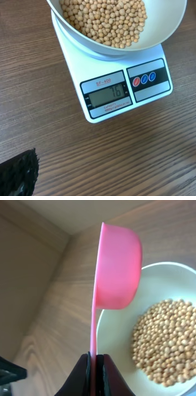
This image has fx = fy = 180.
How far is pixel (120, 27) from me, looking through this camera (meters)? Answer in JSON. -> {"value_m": 0.236}
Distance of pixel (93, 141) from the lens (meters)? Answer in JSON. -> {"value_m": 0.267}
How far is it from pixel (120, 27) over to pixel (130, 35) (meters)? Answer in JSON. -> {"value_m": 0.017}
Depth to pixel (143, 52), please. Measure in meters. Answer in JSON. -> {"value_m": 0.268}
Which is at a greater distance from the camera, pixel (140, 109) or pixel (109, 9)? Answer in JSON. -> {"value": "pixel (140, 109)"}
